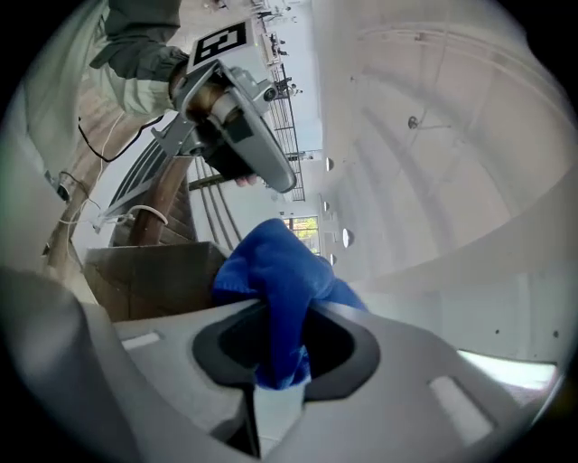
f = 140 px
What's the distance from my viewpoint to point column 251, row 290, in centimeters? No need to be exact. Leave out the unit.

9

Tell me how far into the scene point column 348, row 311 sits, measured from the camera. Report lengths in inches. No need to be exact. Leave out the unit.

3

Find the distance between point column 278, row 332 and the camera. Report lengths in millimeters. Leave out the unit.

80

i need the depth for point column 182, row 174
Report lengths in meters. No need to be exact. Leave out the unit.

0.33

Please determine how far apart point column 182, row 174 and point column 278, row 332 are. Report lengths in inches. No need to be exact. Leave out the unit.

18

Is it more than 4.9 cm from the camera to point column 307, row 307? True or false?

true

